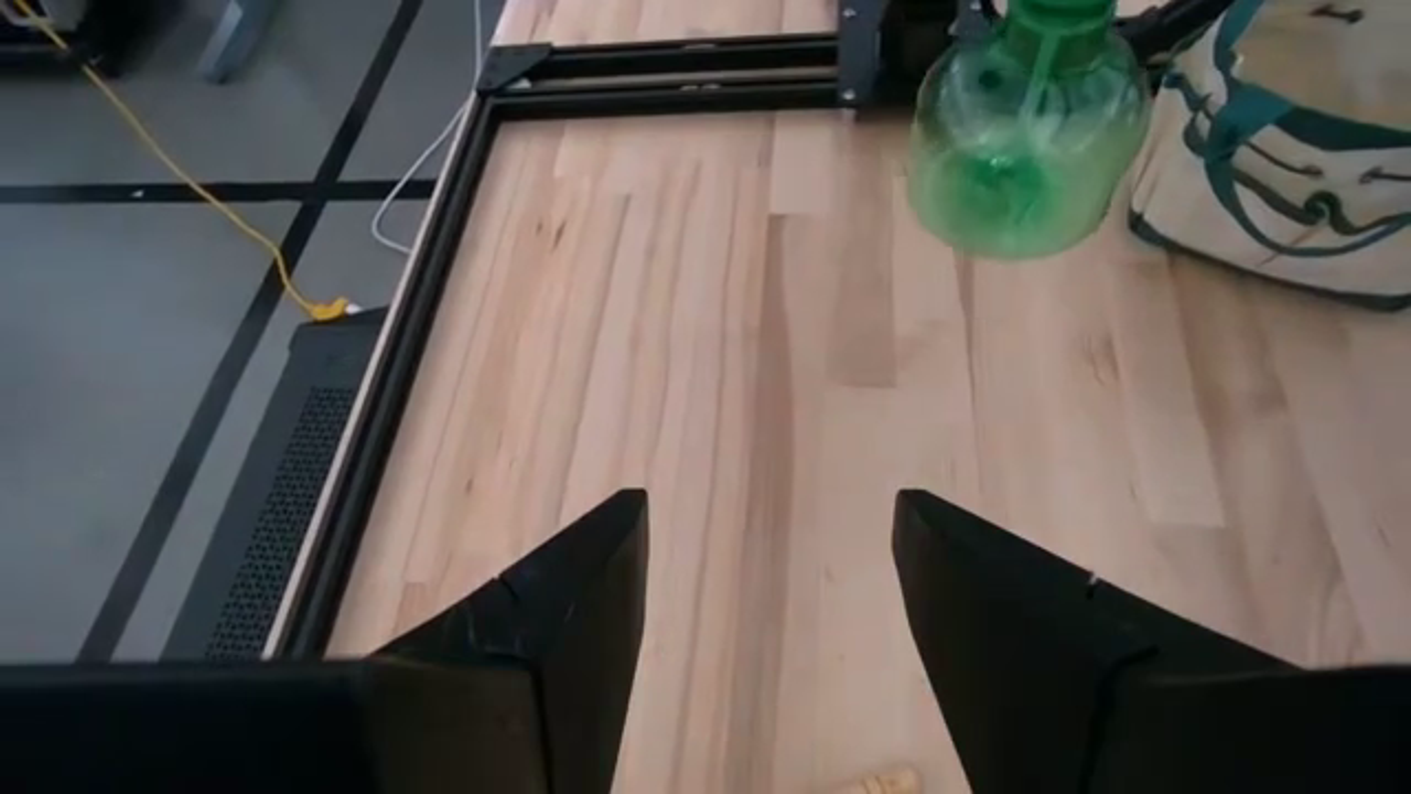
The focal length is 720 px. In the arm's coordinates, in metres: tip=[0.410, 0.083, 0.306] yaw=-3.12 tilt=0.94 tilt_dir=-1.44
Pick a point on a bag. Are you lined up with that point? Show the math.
Bag: at (1271, 190)
Where the gripper would land if lowered straight down: (820, 768)
Error right in the image ≈ 0.271 m
Error up in the image ≈ 0.266 m
Image right, in the arm's axes = (cos(yaw), sin(yaw)) = (cos(-3.12), sin(-3.12)) = (-1.000, -0.022)
Image up, in the arm's axes = (-sin(yaw), cos(yaw)) = (0.022, -1.000)
Move = error right × image right + error up × image up = 0.271 × (-1.000, -0.022) + 0.266 × (0.022, -1.000) = (-0.265, -0.272) m
Goal = tip + move = (0.410, 0.083) + (-0.265, -0.272) = (0.145, -0.189) m
Length of the move = √((-0.265)² + (-0.272)²) = 0.380 m
Lined up (within 0.02 m)? 0.380 ≥ 0.02, so no
